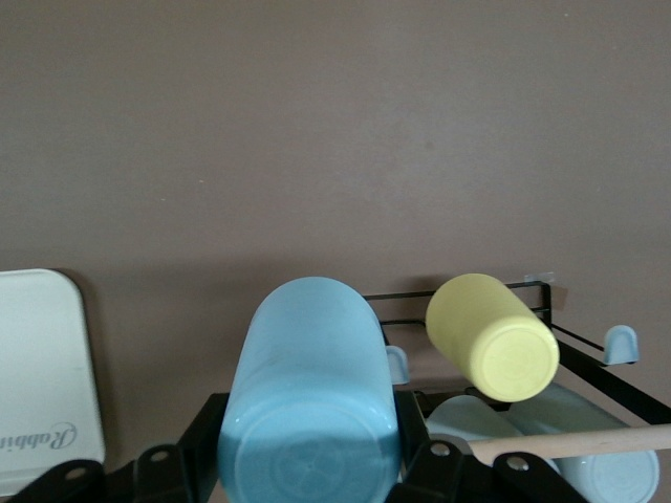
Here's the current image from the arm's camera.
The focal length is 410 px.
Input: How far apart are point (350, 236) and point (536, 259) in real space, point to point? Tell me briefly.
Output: A string stretched from point (350, 236) to point (536, 259) would measure 19.0 cm.
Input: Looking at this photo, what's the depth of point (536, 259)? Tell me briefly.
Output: The estimated depth of point (536, 259) from the camera is 40.9 cm.
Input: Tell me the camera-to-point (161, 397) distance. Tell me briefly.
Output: The distance from the camera to point (161, 397) is 40.7 cm.
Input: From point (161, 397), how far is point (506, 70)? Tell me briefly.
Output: Point (161, 397) and point (506, 70) sit about 46.6 cm from each other.
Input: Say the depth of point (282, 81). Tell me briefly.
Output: In this image, the depth of point (282, 81) is roughly 37.5 cm.
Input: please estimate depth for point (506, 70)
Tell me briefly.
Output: The estimated depth of point (506, 70) from the camera is 38.3 cm.
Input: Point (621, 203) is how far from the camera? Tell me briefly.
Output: The range from the camera to point (621, 203) is 40.6 cm.
